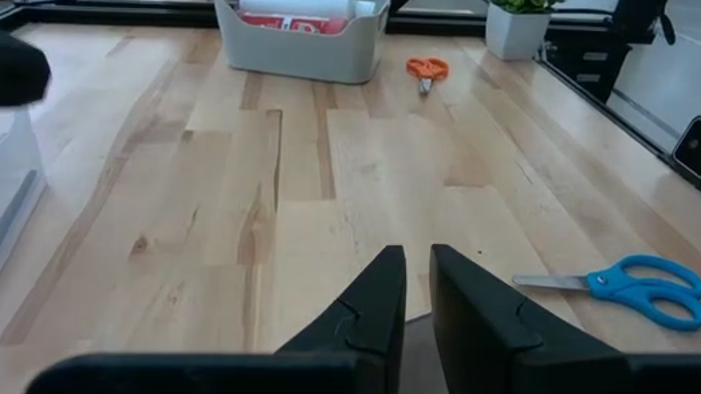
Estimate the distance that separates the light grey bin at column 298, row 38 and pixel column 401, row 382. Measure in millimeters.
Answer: About 399 millimeters apart.
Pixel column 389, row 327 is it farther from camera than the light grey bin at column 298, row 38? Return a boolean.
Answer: false
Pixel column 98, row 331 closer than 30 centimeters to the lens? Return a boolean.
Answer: true
